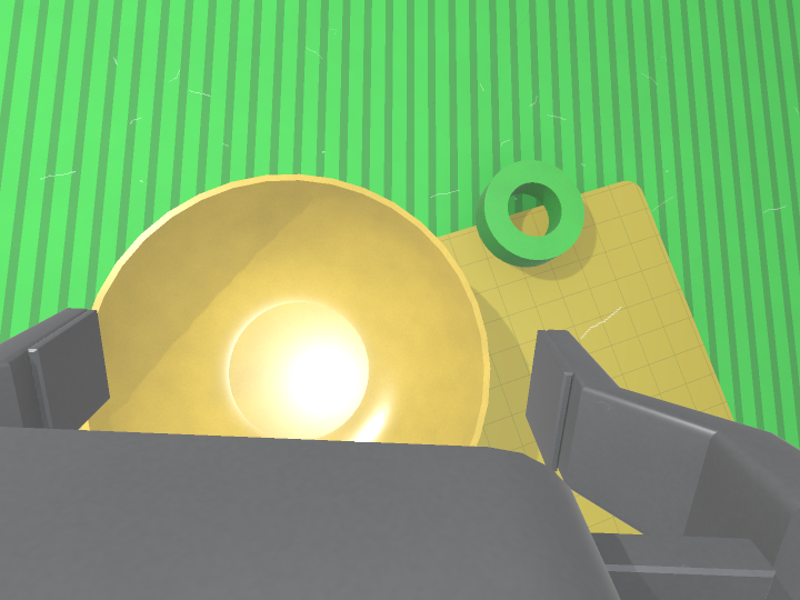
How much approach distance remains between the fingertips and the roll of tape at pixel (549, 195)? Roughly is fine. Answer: 202mm
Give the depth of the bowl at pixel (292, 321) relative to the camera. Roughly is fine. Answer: 295mm
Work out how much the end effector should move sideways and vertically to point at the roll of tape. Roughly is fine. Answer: 106mm right; 10mm up
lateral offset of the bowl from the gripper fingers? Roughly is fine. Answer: 40mm left
